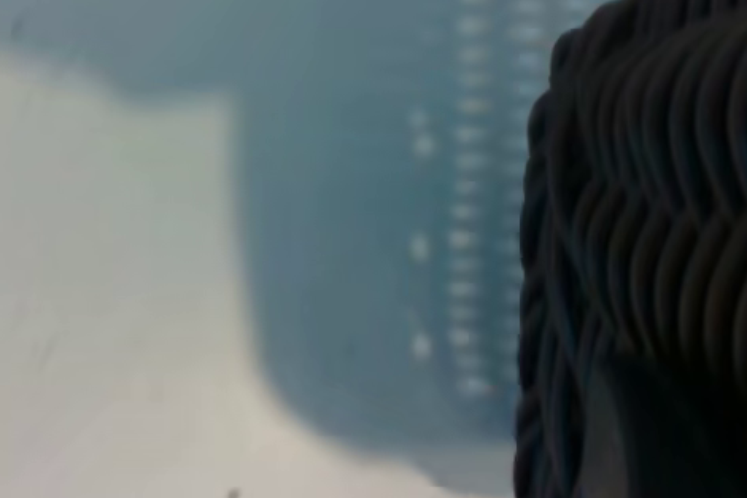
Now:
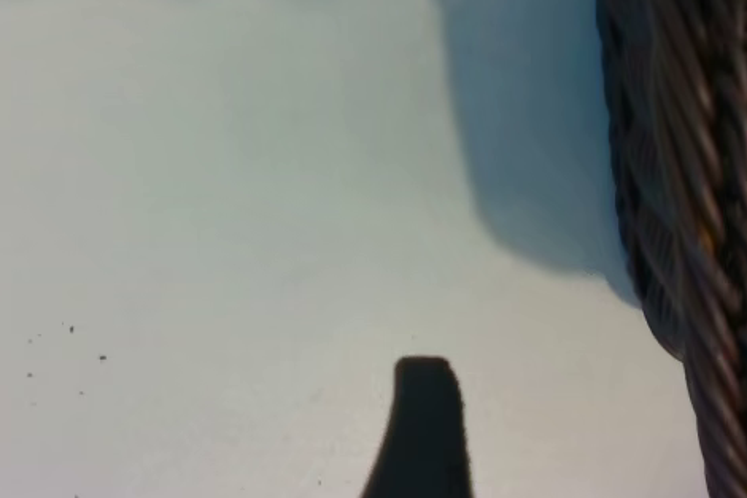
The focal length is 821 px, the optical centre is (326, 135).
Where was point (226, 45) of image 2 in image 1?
out of view
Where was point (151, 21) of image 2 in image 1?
out of view
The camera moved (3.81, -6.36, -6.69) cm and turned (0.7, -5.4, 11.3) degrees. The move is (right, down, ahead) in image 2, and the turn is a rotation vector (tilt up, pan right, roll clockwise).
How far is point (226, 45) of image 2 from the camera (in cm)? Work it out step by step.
Same point in image 1: out of view, so can't triangulate
Depth by eye: about 26.9 cm
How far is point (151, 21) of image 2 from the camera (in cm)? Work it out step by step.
Same point in image 1: out of view, so can't triangulate
Depth by eye: about 26.5 cm
